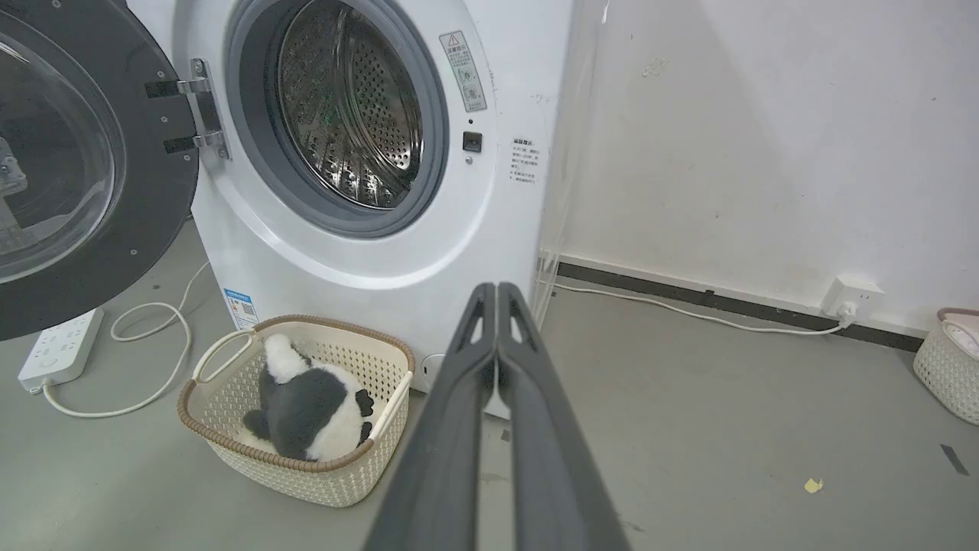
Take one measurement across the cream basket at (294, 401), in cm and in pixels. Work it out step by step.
Actual size ≈ 25.7 cm
Endpoints: (267, 486), (322, 319)
Apparent size = √((322 − 267)² + (486 − 319)²) = 176 px
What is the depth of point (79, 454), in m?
0.569
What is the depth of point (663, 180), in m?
0.870
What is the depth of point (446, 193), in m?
0.482
